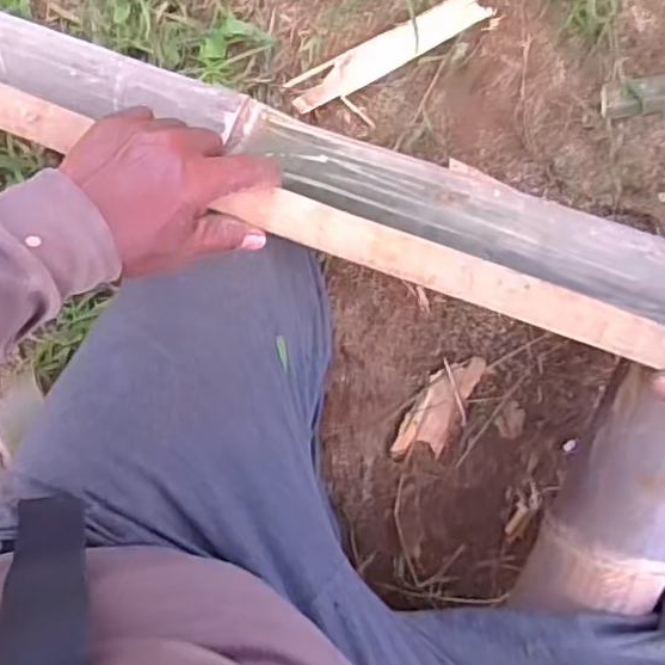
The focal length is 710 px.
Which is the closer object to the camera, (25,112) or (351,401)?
(25,112)

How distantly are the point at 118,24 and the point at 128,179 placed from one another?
355 mm

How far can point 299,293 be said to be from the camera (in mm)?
567

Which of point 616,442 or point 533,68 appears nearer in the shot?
point 616,442

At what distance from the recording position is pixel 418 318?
725mm

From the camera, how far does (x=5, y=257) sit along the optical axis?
330mm

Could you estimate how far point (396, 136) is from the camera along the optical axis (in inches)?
27.34

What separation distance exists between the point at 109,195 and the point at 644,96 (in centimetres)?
60.3

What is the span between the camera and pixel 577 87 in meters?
0.741

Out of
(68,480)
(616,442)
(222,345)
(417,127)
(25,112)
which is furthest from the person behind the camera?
(417,127)

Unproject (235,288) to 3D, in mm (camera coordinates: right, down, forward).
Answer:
(-74, -34, 530)

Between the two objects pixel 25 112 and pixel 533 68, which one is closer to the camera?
pixel 25 112

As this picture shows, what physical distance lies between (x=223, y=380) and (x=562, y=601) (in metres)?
0.345

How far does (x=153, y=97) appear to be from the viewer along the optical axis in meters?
0.494

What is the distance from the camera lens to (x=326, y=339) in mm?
594

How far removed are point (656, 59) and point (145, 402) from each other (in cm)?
62.2

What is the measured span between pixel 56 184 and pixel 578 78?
0.575 meters

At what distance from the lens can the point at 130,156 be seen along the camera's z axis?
38.1 cm

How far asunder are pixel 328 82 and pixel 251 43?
0.085 meters

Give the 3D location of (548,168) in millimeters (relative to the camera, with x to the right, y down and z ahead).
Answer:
(213, -166, 735)

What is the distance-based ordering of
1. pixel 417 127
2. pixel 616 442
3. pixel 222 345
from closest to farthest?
pixel 222 345, pixel 616 442, pixel 417 127

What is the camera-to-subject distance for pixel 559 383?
0.757 meters

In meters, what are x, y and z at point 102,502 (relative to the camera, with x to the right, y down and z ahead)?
(-0.154, 0.112, 0.463)
